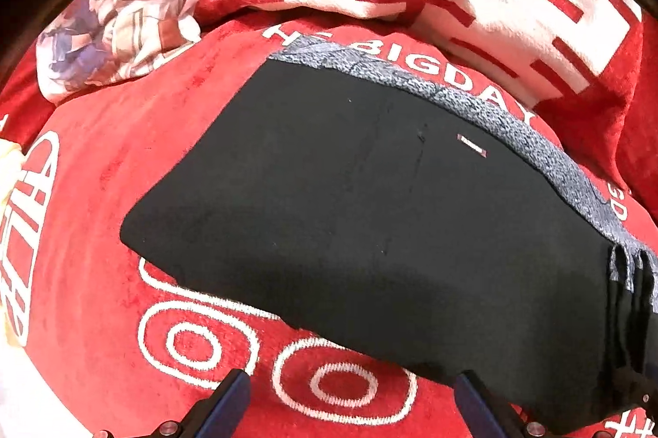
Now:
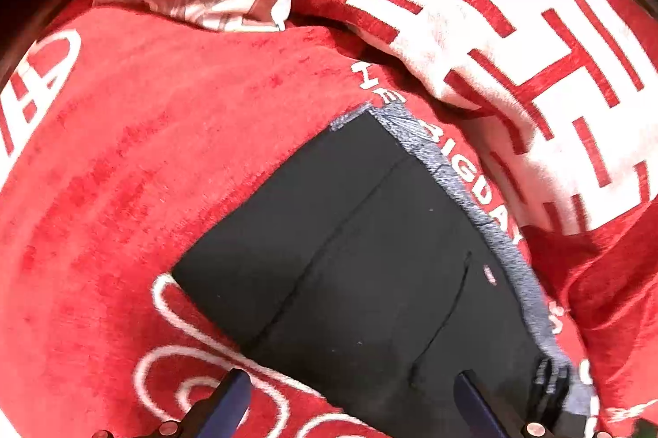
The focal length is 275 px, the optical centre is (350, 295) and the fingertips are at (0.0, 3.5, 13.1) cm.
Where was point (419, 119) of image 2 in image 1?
[353, 42]
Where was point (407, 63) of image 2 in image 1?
[310, 5]
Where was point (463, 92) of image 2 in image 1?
out of view
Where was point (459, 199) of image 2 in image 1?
[389, 80]
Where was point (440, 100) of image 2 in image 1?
[369, 18]
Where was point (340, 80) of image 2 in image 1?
[258, 50]
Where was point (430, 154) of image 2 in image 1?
[341, 58]
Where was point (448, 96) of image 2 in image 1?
[370, 10]
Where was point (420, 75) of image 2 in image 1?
[330, 7]
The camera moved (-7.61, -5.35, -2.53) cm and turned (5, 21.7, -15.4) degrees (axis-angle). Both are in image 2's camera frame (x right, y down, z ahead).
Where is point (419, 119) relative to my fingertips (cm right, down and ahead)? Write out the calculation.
Match in image 1: (353, 42)
Lens distortion: too large to triangulate
Depth ≈ 20.9 cm
Right of the camera ≈ 6.3 cm
Down from the camera ≈ -16.2 cm
From the fingertips = (right, down, depth) - fingertips = (6.3, -16.2, 20.9) - (0.0, 3.5, 13.1) = (6.3, -19.7, 7.8) cm
If I closed now, would that point be between the fingertips? no
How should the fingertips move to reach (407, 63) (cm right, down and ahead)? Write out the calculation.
Match in image 1: (310, 5)
Lens distortion: significant, but it mostly cancels in the depth
Corrected for the turn = (310, 5) rotated by (-5, -21.7, 15.4) degrees = (282, 19)
Parallax in x = 282 - 407 = -125 px
Pixels from centre = 282 - 350 = -68 px
Depth = (focal length × move right - pixels from centre × move ahead) / parallax = (275 × (-7.61) - (-68) × (-2.53)) / (-125) = (-2092.75 - 172.04) / (-125) = -2264.79 / (-125) = 18.1 cm
Right of the camera ≈ 5.3 cm
Down from the camera ≈ -21.4 cm
From the fingertips = (right, down, depth) - fingertips = (5.3, -21.4, 18.1) - (0.0, 3.5, 13.1) = (5.3, -24.9, 5.0) cm
If I closed now, would that point be between the fingertips? no
